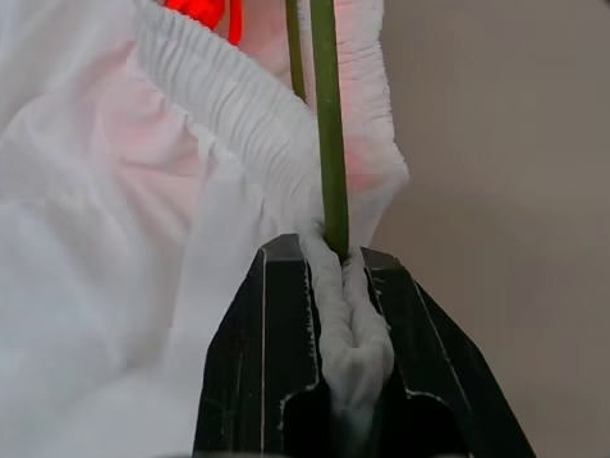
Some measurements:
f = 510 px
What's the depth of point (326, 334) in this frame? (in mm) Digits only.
62

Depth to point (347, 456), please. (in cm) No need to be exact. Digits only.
6

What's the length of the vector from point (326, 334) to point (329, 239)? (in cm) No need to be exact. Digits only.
2

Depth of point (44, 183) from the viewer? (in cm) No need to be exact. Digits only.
16

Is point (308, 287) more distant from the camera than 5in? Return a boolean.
false

